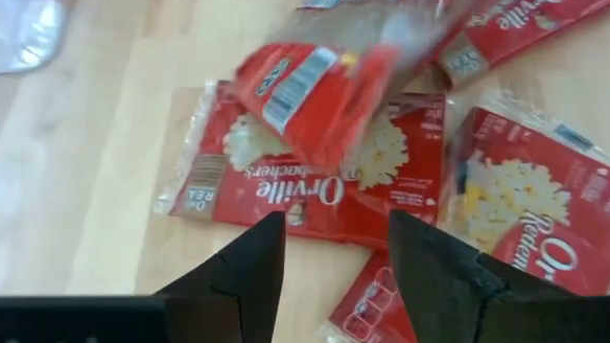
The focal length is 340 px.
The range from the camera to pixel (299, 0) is 27 cm.
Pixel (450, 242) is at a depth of 8 cm.
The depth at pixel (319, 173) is 20 cm.
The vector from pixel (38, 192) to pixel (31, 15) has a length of 18 cm.
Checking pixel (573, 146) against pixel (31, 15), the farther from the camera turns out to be pixel (31, 15).
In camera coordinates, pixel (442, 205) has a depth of 19 cm.
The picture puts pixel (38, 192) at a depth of 24 cm.
